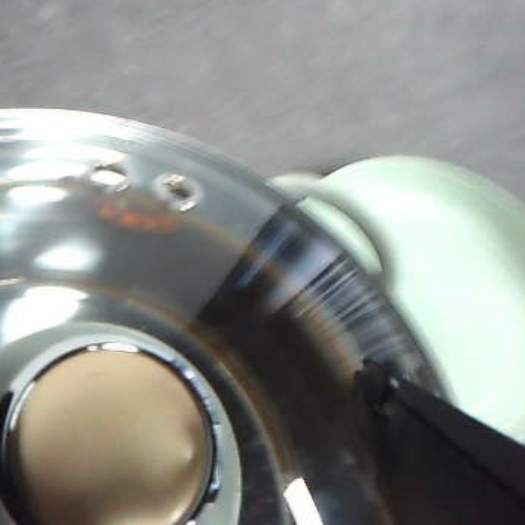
To aim the arm at the lid at (161, 427), jog it 3 millimeters to the left and 8 millimeters down.
